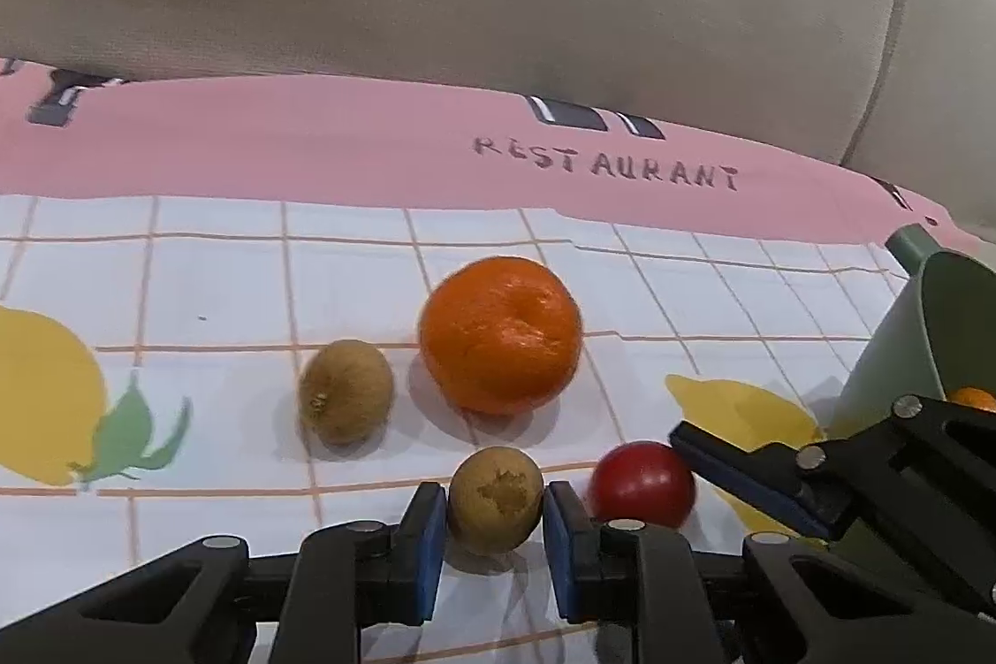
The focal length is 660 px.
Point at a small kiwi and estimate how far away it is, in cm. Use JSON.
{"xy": [348, 384], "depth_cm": 16.8}
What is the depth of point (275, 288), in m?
0.209
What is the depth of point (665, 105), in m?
0.407
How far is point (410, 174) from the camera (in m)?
0.272
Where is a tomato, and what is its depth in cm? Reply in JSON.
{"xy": [638, 479], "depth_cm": 17.3}
